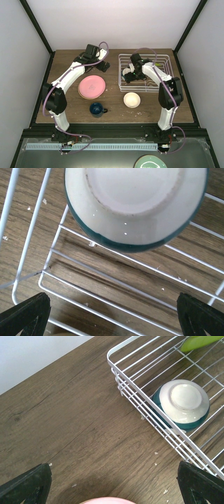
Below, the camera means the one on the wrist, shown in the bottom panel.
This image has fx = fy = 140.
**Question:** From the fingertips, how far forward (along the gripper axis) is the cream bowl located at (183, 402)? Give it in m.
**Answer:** 0.165 meters

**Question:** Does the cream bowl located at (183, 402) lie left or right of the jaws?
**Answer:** right

